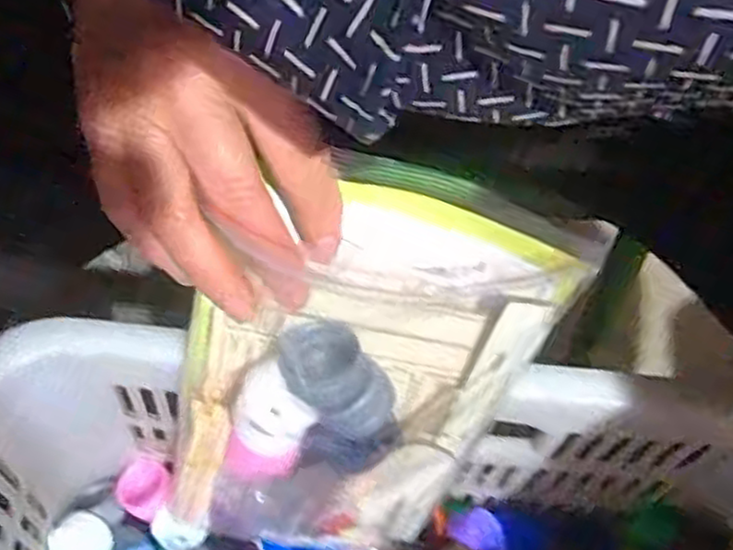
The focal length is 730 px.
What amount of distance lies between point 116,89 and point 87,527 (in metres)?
0.262

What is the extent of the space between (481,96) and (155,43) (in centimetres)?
10.5

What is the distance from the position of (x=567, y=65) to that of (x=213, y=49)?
109mm

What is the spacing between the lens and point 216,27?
18.4cm

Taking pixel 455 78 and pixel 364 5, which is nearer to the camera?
pixel 364 5

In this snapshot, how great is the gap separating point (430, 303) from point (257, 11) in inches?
6.09

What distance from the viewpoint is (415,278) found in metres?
0.298

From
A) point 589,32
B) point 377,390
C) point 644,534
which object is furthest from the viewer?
point 644,534

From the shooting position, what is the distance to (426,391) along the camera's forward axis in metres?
0.321

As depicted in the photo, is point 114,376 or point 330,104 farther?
point 114,376

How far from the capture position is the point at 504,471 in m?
0.398

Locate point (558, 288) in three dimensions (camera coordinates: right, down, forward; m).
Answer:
(0.068, 0.006, 0.272)

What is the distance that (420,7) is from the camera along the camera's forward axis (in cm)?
15.4

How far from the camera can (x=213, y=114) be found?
0.768ft

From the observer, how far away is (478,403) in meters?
0.316

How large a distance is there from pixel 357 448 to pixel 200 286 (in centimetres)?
9.7

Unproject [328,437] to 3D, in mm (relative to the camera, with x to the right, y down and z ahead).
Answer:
(-17, 69, 303)

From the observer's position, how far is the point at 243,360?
0.310 m

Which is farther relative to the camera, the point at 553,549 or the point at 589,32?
the point at 553,549

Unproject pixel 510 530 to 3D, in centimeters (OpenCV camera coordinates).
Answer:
(8.2, 14.9, 42.0)

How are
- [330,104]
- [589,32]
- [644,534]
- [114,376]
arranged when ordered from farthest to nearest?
1. [644,534]
2. [114,376]
3. [330,104]
4. [589,32]

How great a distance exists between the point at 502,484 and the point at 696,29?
0.311 m

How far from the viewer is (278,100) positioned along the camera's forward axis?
0.783 feet
